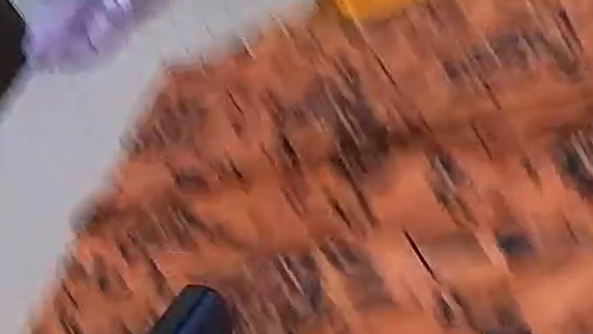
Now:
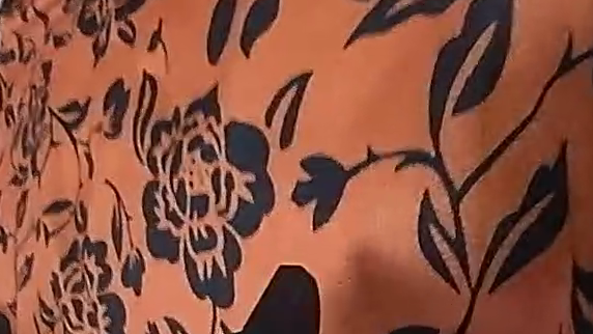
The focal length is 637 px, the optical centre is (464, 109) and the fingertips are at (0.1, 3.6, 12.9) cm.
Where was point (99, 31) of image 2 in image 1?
[249, 329]
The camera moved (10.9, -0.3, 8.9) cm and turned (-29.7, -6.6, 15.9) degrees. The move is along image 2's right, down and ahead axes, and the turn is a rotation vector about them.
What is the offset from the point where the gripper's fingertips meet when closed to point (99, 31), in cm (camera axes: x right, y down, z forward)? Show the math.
Match in image 1: (249, 329)
Lens distortion: too large to triangulate
Depth: about 26.0 cm
Right of the camera: about -17.0 cm
Down from the camera: about -3.6 cm
Offset = (right, down, depth) - fingertips = (-17.0, -3.6, 26.0) - (0.1, 3.6, 12.9) = (-17.1, -7.2, 13.1) cm
Between the fingers? no
